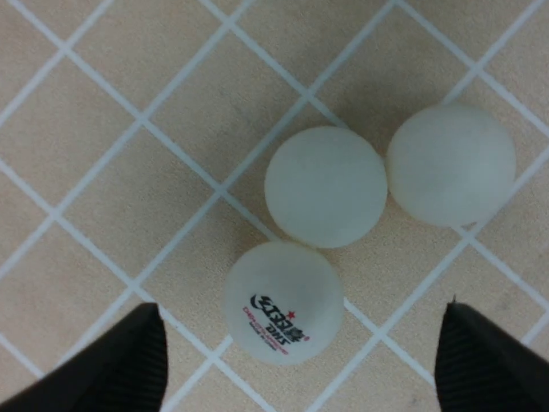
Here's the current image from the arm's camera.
distance point (494, 79) and point (88, 312)
Measure in centimeters. Answer: Straight-line distance, point (494, 79) to point (88, 312): 16.9 cm.
Estimate how far from the lens point (333, 28) is. Measure in centimeters. Answer: Measured from the camera, point (333, 28) is 18.9 cm away.
Please tell me the depth of point (128, 328) as seen from the camera. Measure in centimeters. Answer: Seen from the camera, point (128, 328) lies at a depth of 10.1 cm.
Give the depth of point (517, 115) relative to the camera. Measure in centimeters. Answer: The camera sees point (517, 115) at a depth of 18.4 cm.
point (88, 312) vs point (465, 385), which is further away Answer: Comparing how far point (88, 312) and point (465, 385) are from the camera, the farther is point (88, 312).
Checking: how far is point (282, 27) from my camera right now (centimeters)? Answer: Point (282, 27) sits 19.0 cm from the camera.
What is the true 3D distance from point (128, 328) to point (465, 385) (centimeters)? Answer: Point (128, 328) and point (465, 385) sit about 6.7 cm from each other.
So how far away from us is point (494, 79) in this picture (centimeters)? Answer: Point (494, 79) is at a depth of 18.5 cm.
